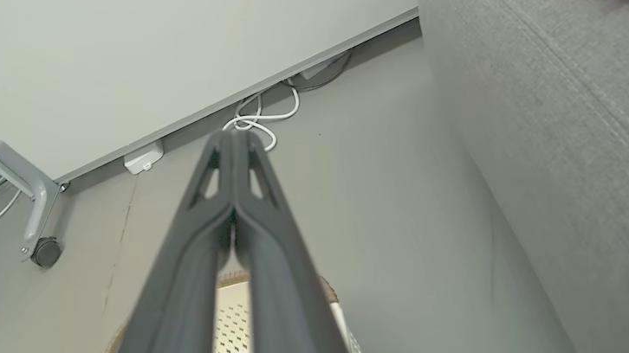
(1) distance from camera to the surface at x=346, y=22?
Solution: 77.4 cm
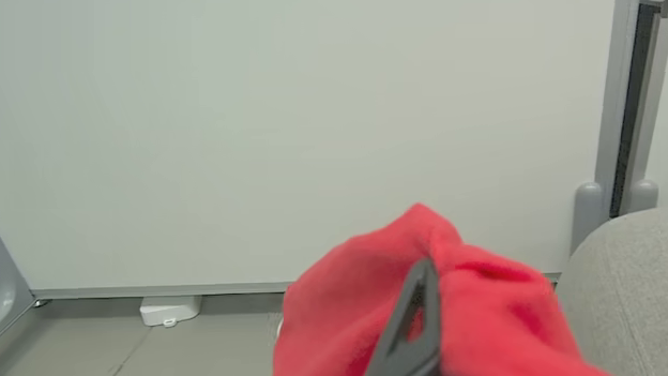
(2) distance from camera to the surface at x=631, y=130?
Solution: 67.3 cm
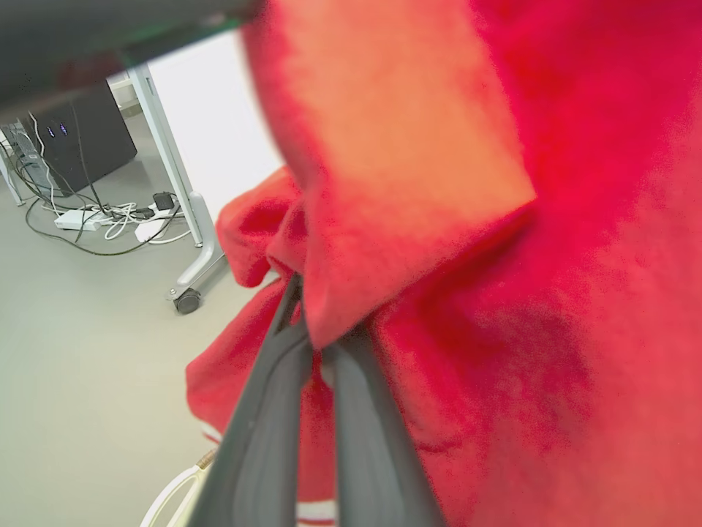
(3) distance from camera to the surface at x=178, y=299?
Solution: 84.2 cm
